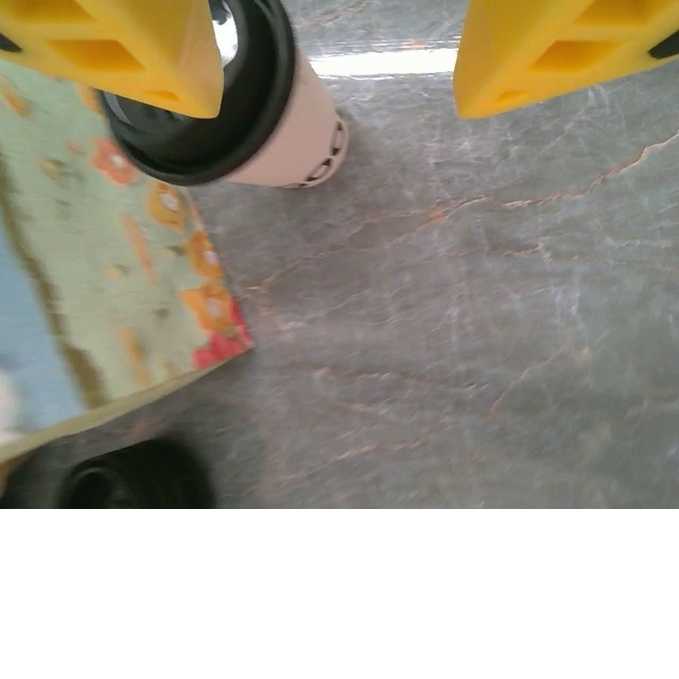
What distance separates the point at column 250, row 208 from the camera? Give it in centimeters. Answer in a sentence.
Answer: The point at column 250, row 208 lies at roughly 28.3 cm from the camera.
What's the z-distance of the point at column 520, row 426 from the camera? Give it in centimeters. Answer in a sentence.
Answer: As far as I can tell, the point at column 520, row 426 is 22.7 cm from the camera.
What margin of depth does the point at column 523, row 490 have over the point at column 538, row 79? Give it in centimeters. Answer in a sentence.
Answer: From the camera, the point at column 523, row 490 is more distant than the point at column 538, row 79 by 15.4 cm.
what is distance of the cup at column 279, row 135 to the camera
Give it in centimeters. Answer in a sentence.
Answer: The cup at column 279, row 135 has a depth from the camera of 16.9 cm.
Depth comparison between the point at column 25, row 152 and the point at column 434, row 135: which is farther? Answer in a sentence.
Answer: In this photo, of the point at column 25, row 152 and the point at column 434, row 135, the more distant one is the point at column 434, row 135.
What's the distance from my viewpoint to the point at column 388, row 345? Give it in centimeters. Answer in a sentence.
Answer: From the viewpoint of this photo, the point at column 388, row 345 is 25.1 cm away.
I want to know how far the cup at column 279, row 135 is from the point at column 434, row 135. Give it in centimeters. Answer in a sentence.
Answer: Taking depth into account, the cup at column 279, row 135 and the point at column 434, row 135 are 10.9 cm apart.
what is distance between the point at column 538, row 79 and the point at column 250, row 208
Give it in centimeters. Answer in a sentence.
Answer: Going straight from the point at column 538, row 79 to the point at column 250, row 208 covers 23.2 cm.
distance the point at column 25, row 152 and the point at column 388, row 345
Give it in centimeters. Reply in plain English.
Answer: Straight-line distance, the point at column 25, row 152 to the point at column 388, row 345: 21.2 cm.
